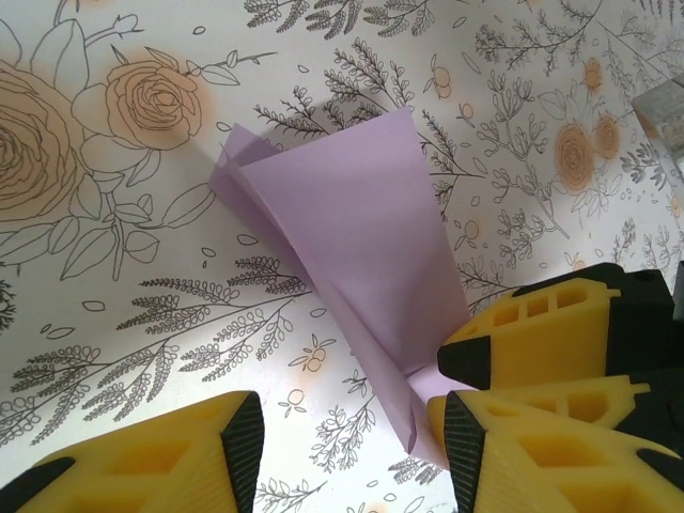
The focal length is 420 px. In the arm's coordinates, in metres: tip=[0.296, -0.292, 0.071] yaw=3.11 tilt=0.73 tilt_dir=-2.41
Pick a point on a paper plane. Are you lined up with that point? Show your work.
Paper plane: at (353, 224)
Going straight down, the gripper lands at: (263, 364)
Offset right in the image: about 0.033 m
Offset up in the image: about 0.047 m
Image right, in the arm's axes = (cos(yaw), sin(yaw)) = (cos(3.11), sin(3.11)) = (-1.000, 0.032)
Image up, in the arm's axes = (-sin(yaw), cos(yaw)) = (-0.032, -1.000)
Move = offset right * image right + offset up * image up = 0.033 * (-1.000, 0.032) + 0.047 * (-0.032, -1.000) = (-0.035, -0.046) m
Goal = tip + move = (0.296, -0.292) + (-0.035, -0.046) = (0.261, -0.338) m
Length of the move = sqrt((-0.035)^2 + (-0.046)^2) = 0.058 m
Lined up (within 0.02 m)? 0.058 >= 0.02, so no
